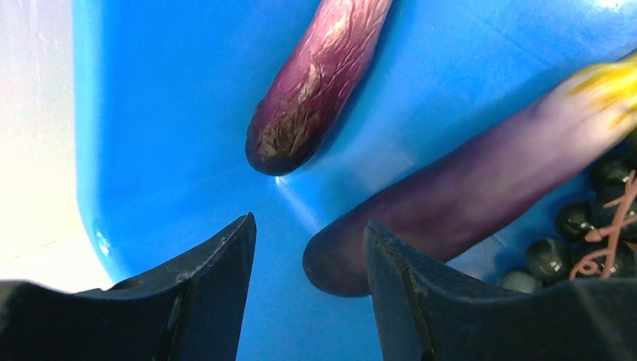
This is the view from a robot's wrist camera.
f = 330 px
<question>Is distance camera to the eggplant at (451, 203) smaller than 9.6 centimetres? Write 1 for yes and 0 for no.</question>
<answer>0</answer>
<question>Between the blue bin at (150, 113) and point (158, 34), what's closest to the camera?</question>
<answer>point (158, 34)</answer>
